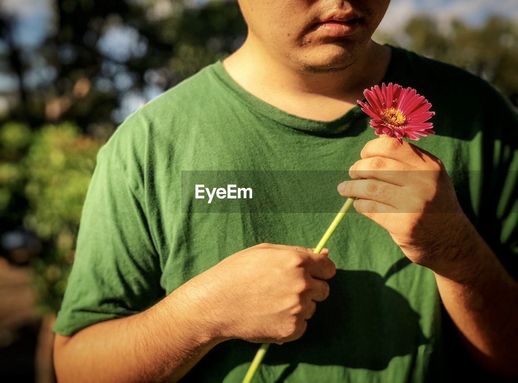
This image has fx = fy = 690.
[INFO] the pink flower @ column 398, row 111 camera range: 67.8 cm
